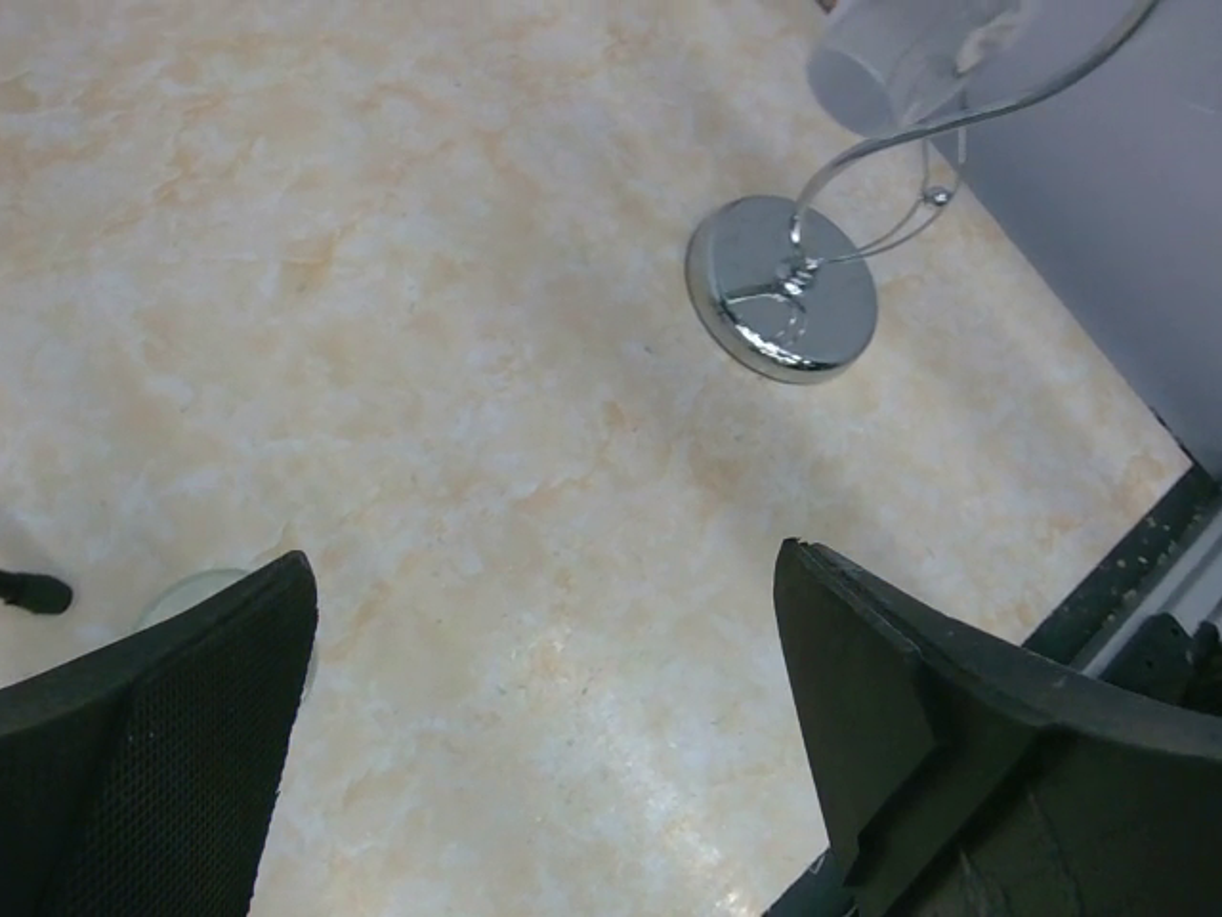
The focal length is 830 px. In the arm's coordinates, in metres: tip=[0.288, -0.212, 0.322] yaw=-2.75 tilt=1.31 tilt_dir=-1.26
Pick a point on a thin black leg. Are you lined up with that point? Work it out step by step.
Thin black leg: pixel (39, 593)
Going straight down, the gripper lands at: (390, 740)
Gap right in the picture: about -0.166 m
Gap up in the picture: about 0.056 m
Picture right, in the arm's axes = (cos(yaw), sin(yaw)) = (cos(-2.75), sin(-2.75)) = (-0.924, -0.382)
Picture up, in the arm's axes = (-sin(yaw), cos(yaw)) = (0.382, -0.924)
Move = gap right * picture right + gap up * picture up = -0.166 * (-0.924, -0.382) + 0.056 * (0.382, -0.924) = (0.175, 0.012) m
New position = tip + move = (0.288, -0.212) + (0.175, 0.012) = (0.463, -0.200) m
Length of the move = sqrt(0.175^2 + 0.012^2) = 0.175 m
Lined up (within 0.02 m)? 0.175 >= 0.02, so no
